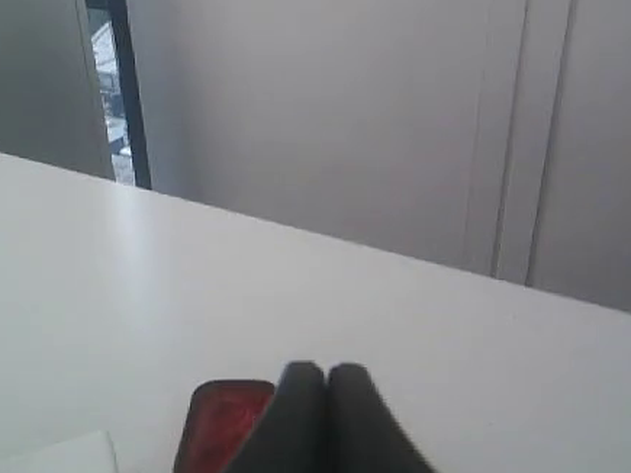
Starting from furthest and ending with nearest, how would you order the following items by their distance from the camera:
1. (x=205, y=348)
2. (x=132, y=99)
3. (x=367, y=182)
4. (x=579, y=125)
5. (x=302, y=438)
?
(x=132, y=99) → (x=367, y=182) → (x=579, y=125) → (x=205, y=348) → (x=302, y=438)

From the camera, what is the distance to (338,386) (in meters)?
0.10

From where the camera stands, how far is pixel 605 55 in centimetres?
102.0

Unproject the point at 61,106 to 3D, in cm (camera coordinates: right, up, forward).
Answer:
(-60.1, 30.8, 170.0)

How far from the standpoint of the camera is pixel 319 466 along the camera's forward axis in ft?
0.31

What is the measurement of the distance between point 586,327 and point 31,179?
851mm

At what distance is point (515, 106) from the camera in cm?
112.6

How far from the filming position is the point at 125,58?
1515mm

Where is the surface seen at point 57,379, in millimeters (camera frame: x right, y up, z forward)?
(-256, -142, 717)

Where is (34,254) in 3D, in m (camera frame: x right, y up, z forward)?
(-0.364, -0.023, 0.932)

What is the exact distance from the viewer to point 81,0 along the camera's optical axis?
1.61m

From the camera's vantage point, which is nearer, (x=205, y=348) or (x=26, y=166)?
(x=205, y=348)

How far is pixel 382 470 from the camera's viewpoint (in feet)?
0.26

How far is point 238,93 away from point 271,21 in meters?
0.17

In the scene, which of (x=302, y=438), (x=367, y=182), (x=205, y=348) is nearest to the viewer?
(x=302, y=438)

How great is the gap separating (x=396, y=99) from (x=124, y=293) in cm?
60.5

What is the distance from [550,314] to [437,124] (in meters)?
0.50

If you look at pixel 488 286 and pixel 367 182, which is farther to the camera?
pixel 367 182

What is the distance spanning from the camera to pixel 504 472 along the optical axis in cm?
60.2

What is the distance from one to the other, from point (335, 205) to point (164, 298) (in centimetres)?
60.9

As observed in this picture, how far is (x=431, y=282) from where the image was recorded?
2.788 ft

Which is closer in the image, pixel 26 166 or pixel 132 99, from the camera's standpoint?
pixel 26 166

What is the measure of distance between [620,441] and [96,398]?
47.8 cm
